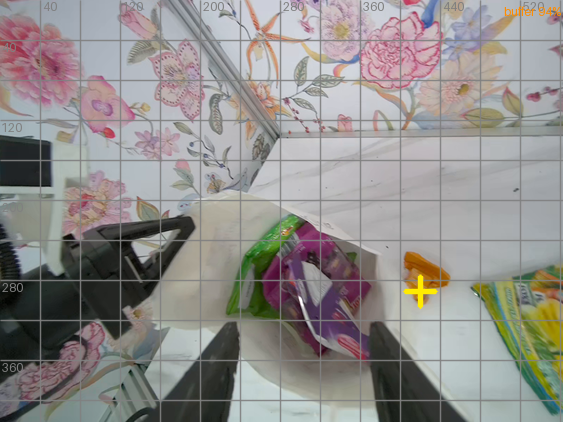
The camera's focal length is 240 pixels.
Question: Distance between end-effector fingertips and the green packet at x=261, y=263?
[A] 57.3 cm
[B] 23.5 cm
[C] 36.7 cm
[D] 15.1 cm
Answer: B

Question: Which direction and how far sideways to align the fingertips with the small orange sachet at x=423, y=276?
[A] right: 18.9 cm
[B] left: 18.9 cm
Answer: A

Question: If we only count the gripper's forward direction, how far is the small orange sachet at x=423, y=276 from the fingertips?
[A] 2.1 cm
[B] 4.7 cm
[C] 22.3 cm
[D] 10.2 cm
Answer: C

